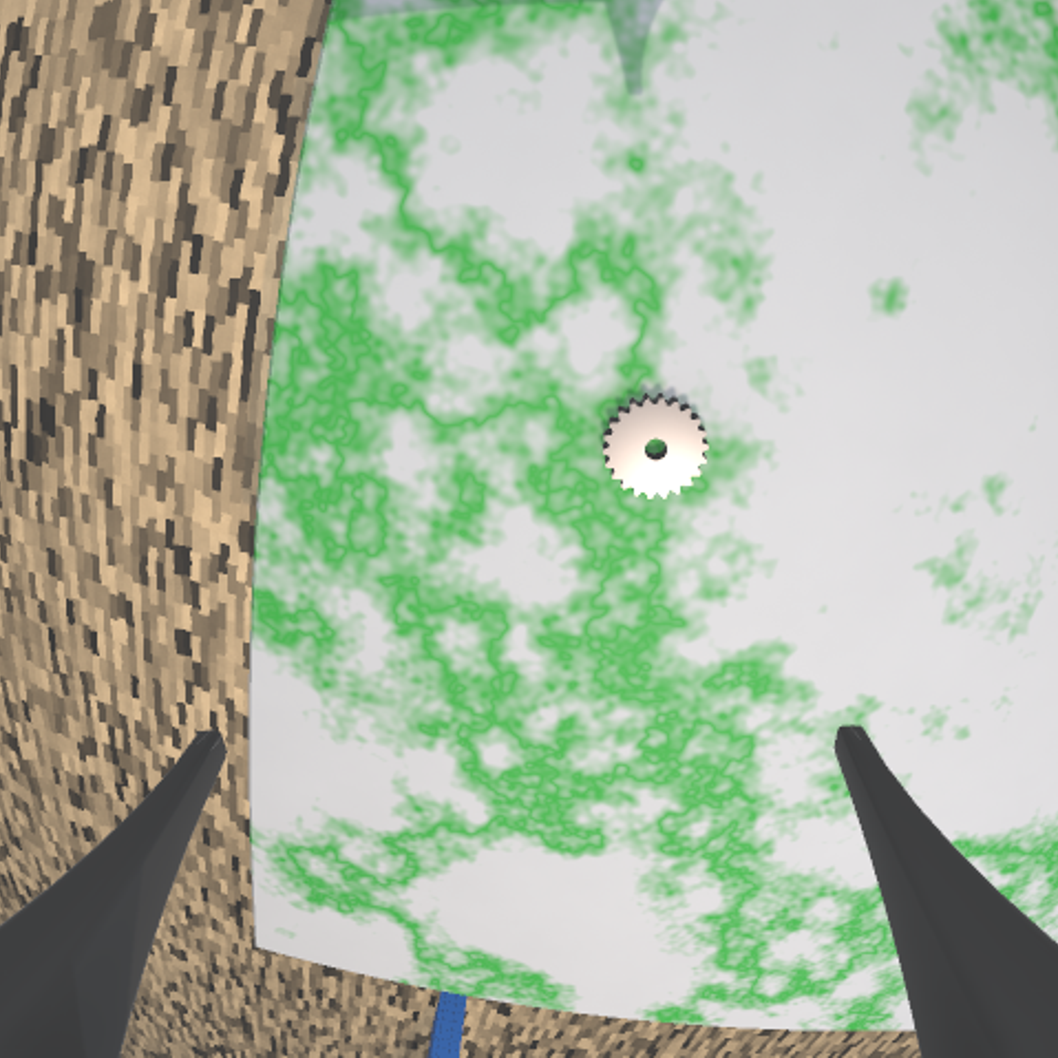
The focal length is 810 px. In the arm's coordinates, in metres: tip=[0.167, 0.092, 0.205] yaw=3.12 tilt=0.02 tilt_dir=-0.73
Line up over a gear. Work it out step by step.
Gear: pixel (648, 427)
Spot straight below the gripper: (559, 404)
Error right in the image ≈ 0.034 m
Error up in the image ≈ -0.007 m
Image right, in the arm's axes = (cos(yaw), sin(yaw)) = (cos(3.12), sin(3.12)) = (-1.000, 0.022)
Image up, in the arm's axes = (-sin(yaw), cos(yaw)) = (-0.022, -1.000)
Move = error right × image right + error up × image up = 0.034 × (-1.000, 0.022) + (-0.007) × (-0.022, -1.000) = (-0.034, 0.008) m
Target = tip + move = (0.167, 0.092) + (-0.034, 0.008) = (0.133, 0.100) m
Length of the move = √((-0.034)² + 0.008²) = 0.035 m
Lined up to begin with (within 0.02 m)? 0.035 ≥ 0.02, so no
